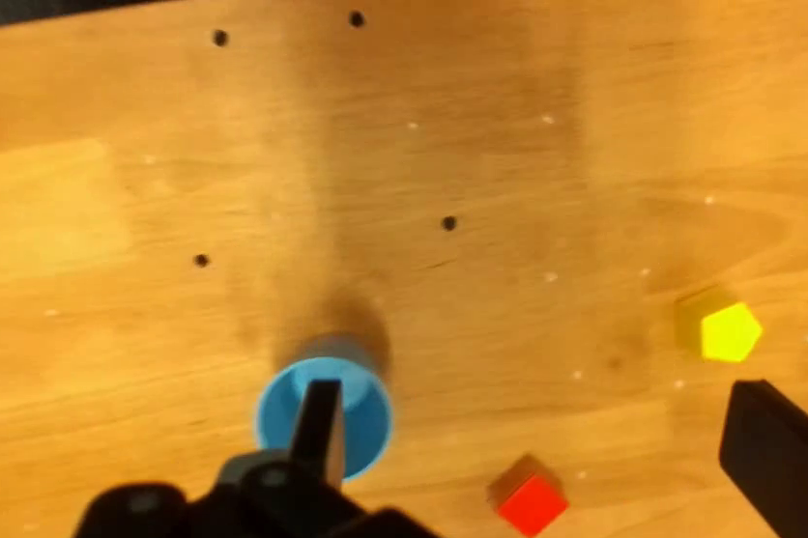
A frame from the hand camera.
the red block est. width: 2.1 inches.
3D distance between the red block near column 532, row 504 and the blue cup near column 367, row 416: 5.8 inches.
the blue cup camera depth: 18.6 inches.
